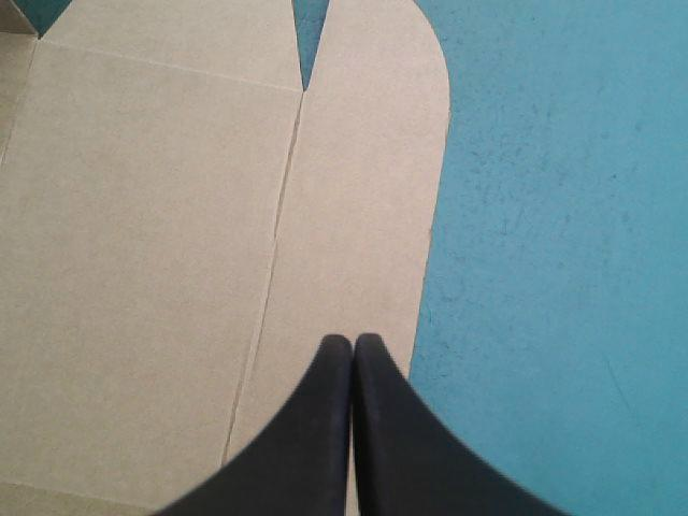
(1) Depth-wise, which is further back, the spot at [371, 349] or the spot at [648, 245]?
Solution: the spot at [648, 245]
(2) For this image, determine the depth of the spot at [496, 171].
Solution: around 0.358 meters
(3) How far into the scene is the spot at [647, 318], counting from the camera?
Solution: around 0.341 meters
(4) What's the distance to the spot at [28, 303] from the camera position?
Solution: around 0.338 meters
